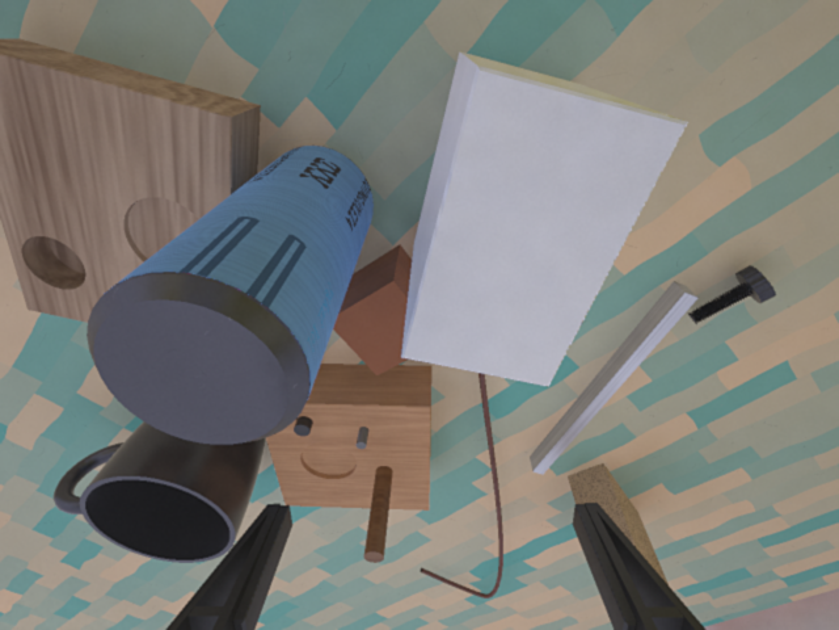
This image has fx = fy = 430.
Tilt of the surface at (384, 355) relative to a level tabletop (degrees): 0 deg
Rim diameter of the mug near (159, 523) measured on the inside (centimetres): 8.0 cm
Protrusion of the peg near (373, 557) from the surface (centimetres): 5.4 cm
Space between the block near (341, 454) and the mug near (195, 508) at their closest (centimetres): 1.3 cm
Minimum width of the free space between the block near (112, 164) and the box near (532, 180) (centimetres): 8.1 cm
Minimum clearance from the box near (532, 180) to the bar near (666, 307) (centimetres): 8.6 cm
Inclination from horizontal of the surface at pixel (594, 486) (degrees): 90 deg
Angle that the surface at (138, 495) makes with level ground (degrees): 87 deg
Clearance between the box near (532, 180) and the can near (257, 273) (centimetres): 2.3 cm
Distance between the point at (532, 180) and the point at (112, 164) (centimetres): 17.1 cm
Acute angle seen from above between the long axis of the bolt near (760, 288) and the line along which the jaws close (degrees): 40 deg
